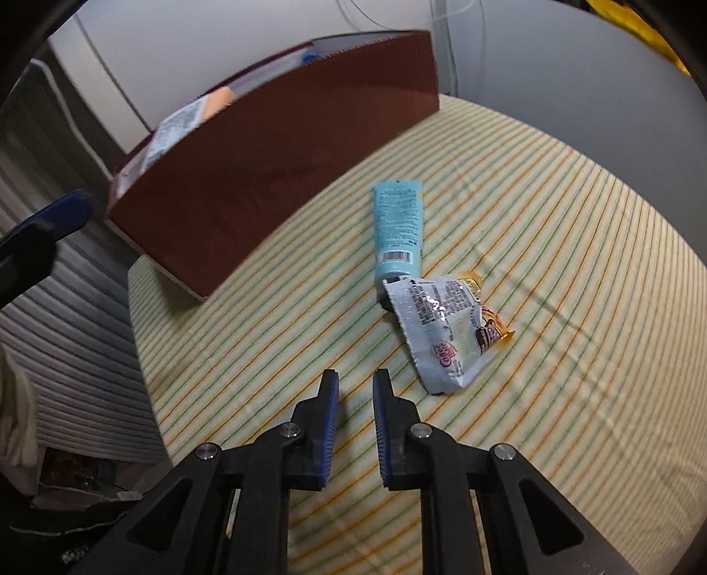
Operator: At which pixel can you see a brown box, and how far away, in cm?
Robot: 274,146, 15.6 centimeters
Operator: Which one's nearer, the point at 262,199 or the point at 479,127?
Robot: The point at 262,199
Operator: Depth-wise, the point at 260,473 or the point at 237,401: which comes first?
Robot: The point at 260,473
